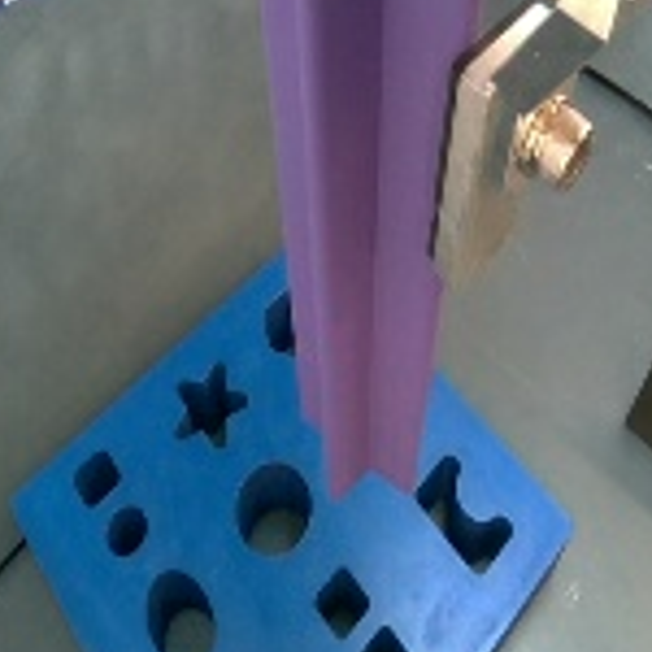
Input: What's the 3D distance pixel (597,328) to the tall slender purple star-shaped prism at (380,154) in millimeters?
Output: 394
Input: Which has the larger distance to the camera, the tall slender purple star-shaped prism at (380,154) or the board at (306,567)?
Output: board
Input: Looking at this photo, what's the depth of pixel (80,441) in millimeters?
Output: 412
Input: how far behind pixel (489,167), depth-wise, is pixel (597,328) in millimeters?
Output: 370
Input: Farther one, pixel (254,2) or pixel (632,502)?
Output: pixel (254,2)
Input: how far is the board at (306,567) from pixel (254,2) in real life
I need it in millimeters.
Output: 311
Input: I want to know how far pixel (93,567) is from the camera. I need it in millimeters.
Output: 377
